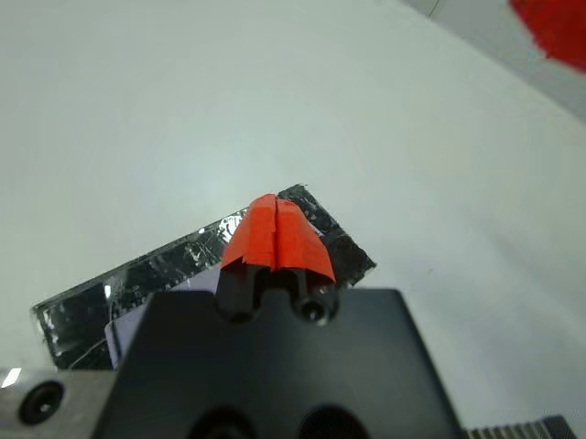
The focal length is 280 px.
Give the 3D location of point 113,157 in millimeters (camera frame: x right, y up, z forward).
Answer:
(-92, 41, 156)

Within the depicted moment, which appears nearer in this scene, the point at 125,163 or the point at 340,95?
the point at 125,163

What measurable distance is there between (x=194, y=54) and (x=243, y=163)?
13.9 centimetres

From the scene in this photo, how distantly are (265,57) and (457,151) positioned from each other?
8.83 inches

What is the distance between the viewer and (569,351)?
0.568 ft

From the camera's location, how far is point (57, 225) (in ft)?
0.410

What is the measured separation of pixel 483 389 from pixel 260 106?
0.785 feet

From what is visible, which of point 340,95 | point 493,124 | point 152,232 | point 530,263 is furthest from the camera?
point 493,124

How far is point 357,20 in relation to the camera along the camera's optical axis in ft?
1.464

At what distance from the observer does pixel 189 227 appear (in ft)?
0.476

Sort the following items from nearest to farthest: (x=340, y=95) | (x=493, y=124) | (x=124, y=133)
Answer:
1. (x=124, y=133)
2. (x=340, y=95)
3. (x=493, y=124)

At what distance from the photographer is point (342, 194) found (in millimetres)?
196

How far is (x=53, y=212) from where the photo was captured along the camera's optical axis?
0.128 meters

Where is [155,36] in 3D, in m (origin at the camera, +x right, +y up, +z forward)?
(-0.109, 0.175, 0.247)

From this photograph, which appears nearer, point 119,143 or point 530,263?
point 119,143

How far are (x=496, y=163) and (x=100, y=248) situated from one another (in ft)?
1.254

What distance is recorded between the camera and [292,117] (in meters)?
0.235

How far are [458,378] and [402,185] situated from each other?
14.1cm

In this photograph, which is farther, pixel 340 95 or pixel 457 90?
pixel 457 90

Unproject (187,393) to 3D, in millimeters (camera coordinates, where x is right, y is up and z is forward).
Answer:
(-14, -26, 43)

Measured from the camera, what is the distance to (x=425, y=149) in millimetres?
272

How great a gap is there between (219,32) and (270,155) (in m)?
0.185

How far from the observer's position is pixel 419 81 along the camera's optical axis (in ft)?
1.242
